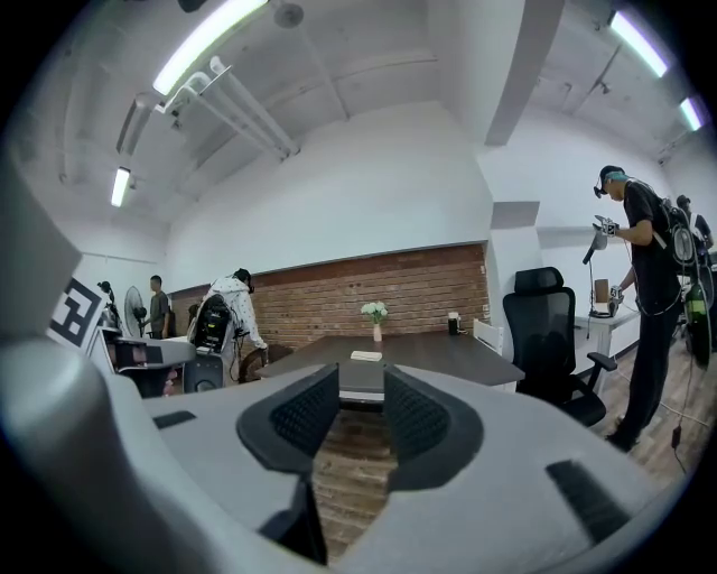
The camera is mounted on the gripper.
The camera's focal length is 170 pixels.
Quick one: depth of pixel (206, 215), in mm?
It's 2069 mm away.
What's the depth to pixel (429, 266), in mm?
Its depth is about 1281 mm.
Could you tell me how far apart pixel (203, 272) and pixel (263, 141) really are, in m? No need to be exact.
roughly 1.97 m
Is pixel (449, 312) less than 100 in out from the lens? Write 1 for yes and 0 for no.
1
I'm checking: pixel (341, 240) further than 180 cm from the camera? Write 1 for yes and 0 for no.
0
